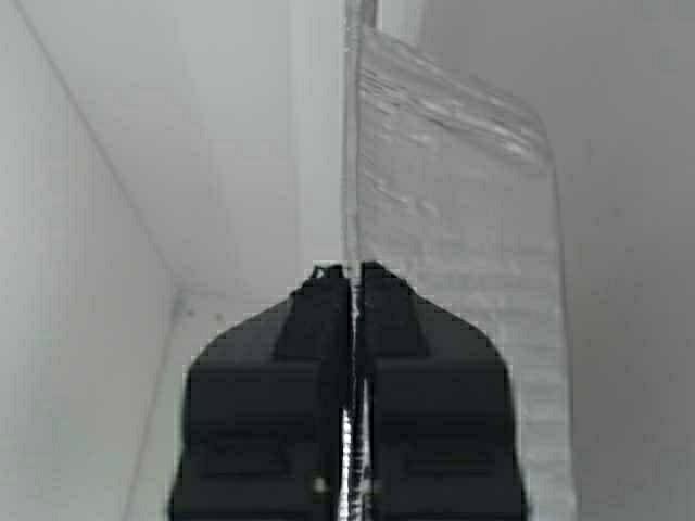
The point at (97,204) sits 46.9 cm from the camera.
Comparing the white cabinet at (131,195) with the point at (84,169), the object at greater depth is the white cabinet at (131,195).
Looking through the camera, the point at (135,159) is about 48.5 cm away.
The point at (174,168) appears at a camera distance of 50.3 cm.
As far as I can tell, the point at (173,149) is 48.1 cm from the camera.
Between the white cabinet at (131,195) and the point at (135,159), the distance is 5.4 cm.
The camera sees the point at (76,152) at a depth of 43.1 cm.
